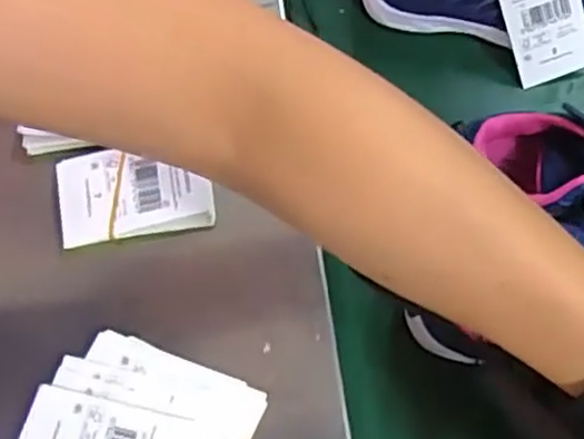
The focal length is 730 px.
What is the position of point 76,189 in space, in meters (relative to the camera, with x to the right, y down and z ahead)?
(-0.116, -0.018, 0.424)

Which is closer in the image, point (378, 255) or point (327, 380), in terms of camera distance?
point (378, 255)

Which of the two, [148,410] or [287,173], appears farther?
[148,410]

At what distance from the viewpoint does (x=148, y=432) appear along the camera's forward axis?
1.226 feet

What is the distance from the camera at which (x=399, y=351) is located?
0.408m

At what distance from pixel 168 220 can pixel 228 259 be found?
23.3 centimetres

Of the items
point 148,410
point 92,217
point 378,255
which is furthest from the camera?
point 92,217

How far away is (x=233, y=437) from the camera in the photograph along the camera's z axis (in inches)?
14.91

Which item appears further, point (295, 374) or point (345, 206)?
point (295, 374)

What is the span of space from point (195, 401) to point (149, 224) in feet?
0.316

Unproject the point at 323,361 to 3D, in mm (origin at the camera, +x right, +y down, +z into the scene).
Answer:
(35, 143, 780)

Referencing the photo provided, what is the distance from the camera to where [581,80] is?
1.477ft

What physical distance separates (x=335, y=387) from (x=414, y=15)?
1.455 feet

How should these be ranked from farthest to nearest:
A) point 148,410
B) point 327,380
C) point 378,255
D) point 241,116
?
point 327,380, point 148,410, point 378,255, point 241,116

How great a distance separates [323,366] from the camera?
0.780 meters

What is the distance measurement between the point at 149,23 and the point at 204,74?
0.021 m

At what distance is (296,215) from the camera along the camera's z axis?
25.9 centimetres

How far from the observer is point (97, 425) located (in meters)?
0.378

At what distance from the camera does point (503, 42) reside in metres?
0.454

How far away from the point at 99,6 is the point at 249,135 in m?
0.057

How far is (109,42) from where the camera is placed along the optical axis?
21.4cm

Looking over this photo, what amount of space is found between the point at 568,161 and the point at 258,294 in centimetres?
34.8

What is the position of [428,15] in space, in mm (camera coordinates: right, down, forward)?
(86, -129, 446)
